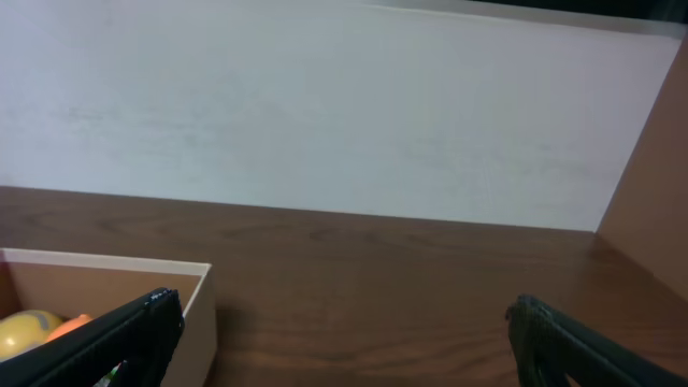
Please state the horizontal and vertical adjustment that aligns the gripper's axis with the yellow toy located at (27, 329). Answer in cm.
Left 24.7 centimetres, then down 14.0 centimetres.
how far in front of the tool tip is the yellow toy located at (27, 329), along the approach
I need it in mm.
129 millimetres.
